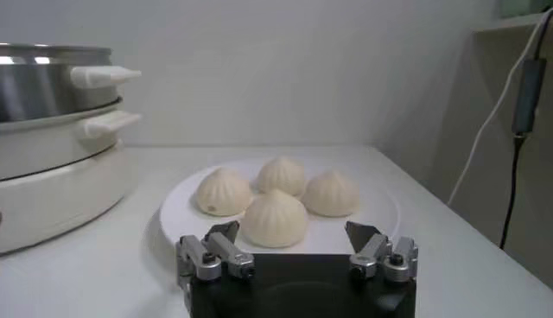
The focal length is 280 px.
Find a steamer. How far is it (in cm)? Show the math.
Pixel: (55, 138)
Edges: (70, 46), (70, 229)
Apparent span = 229 - 46 = 183 px
True span: about 21.3 cm
Depth = focal length * true span / apparent span = 280 * 21.3 / 183 = 32.6 cm
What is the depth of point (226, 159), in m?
0.611
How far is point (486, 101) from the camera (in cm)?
66.6
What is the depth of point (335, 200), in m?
0.371
